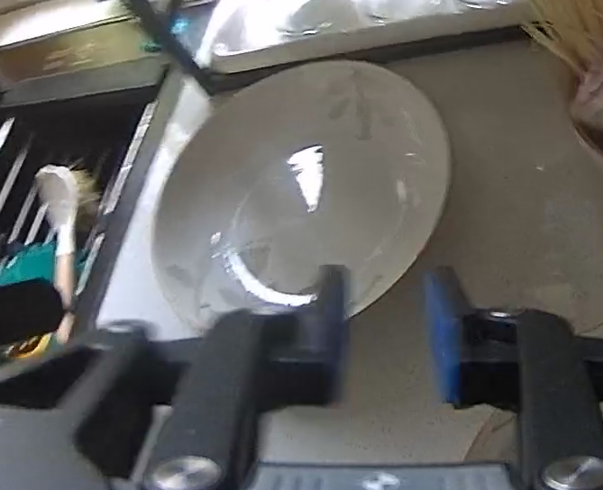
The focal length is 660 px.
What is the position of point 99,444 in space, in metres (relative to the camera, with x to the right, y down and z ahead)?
(-0.023, 0.023, 0.071)

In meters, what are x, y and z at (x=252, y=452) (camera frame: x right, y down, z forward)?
(-0.005, 0.022, 0.067)

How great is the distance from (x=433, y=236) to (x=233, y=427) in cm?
30.4

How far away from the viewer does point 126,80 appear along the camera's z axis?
56.8 cm

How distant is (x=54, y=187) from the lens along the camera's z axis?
0.606 m

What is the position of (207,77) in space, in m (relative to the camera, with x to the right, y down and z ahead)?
(-0.073, -0.126, 0.491)

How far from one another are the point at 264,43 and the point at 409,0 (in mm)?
113

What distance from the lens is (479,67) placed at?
40.2 cm

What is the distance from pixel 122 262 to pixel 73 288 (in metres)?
0.129

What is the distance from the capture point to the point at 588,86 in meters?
0.261

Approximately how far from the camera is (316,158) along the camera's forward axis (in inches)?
16.60

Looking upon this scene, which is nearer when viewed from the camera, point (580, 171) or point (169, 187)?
point (580, 171)

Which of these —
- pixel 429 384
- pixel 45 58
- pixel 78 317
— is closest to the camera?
pixel 429 384

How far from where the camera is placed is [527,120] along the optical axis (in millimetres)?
369

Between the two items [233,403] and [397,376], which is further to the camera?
[397,376]

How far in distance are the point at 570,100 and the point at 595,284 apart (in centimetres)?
9.4

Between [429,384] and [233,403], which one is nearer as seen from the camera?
[233,403]

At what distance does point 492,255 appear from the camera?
1.120 ft

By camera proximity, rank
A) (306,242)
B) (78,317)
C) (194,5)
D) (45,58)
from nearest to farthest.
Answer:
(306,242) → (78,317) → (194,5) → (45,58)

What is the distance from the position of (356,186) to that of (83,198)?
31.2cm

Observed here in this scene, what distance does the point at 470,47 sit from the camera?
16.24 inches

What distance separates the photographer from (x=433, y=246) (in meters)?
0.360
